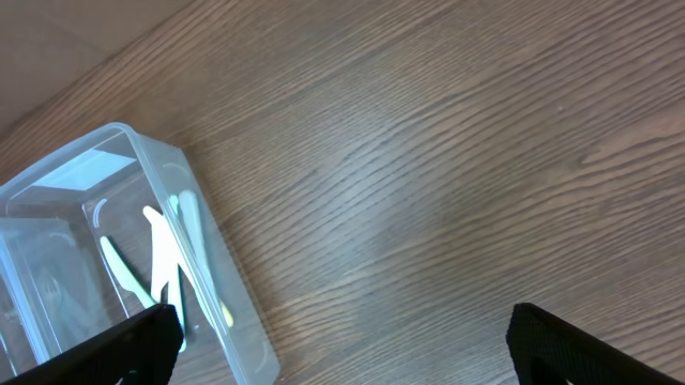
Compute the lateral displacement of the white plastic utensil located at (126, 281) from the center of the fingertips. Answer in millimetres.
Best guess: 265 mm to the left.
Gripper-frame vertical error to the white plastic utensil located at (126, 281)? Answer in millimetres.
You'd move 208 mm down.
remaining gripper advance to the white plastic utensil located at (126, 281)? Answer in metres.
It's 0.267 m.
